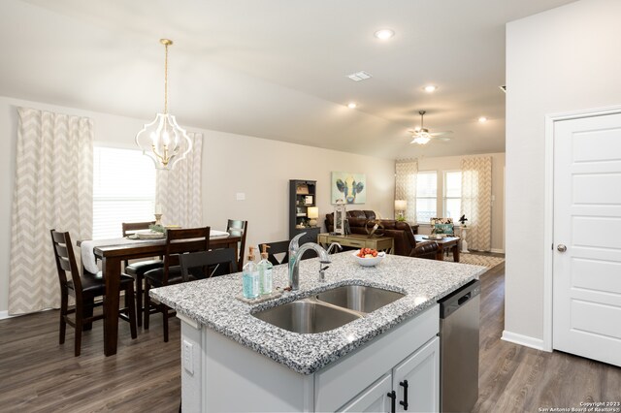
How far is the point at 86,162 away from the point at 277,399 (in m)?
4.36

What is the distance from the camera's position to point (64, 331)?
3111 millimetres

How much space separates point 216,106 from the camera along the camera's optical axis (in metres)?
5.00

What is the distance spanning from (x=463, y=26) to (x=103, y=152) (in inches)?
177

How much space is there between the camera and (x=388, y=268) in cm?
220

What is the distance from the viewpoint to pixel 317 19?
122 inches

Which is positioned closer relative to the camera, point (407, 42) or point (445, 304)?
point (445, 304)

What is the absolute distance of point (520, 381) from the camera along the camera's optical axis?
8.17 ft

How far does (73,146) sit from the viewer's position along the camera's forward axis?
416 cm

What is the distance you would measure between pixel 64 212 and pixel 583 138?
542 cm

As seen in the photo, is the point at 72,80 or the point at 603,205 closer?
the point at 603,205

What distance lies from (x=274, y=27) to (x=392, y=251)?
13.7 feet

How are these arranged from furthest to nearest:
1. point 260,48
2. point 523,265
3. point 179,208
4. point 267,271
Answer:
1. point 179,208
2. point 260,48
3. point 523,265
4. point 267,271

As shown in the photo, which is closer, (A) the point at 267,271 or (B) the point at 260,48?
(A) the point at 267,271

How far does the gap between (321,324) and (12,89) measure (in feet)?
14.1

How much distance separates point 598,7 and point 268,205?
16.9ft

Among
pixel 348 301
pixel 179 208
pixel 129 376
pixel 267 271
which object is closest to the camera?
pixel 267 271

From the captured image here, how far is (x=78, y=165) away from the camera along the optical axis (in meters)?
4.20

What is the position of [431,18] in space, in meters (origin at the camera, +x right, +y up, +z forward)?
(1.09, 1.70, 3.07)

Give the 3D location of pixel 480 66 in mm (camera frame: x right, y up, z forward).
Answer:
(2104, 1733, 4195)

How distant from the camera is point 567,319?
9.46ft

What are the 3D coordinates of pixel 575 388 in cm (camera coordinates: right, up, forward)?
(187, -128, 239)

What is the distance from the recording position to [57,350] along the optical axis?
2963 millimetres
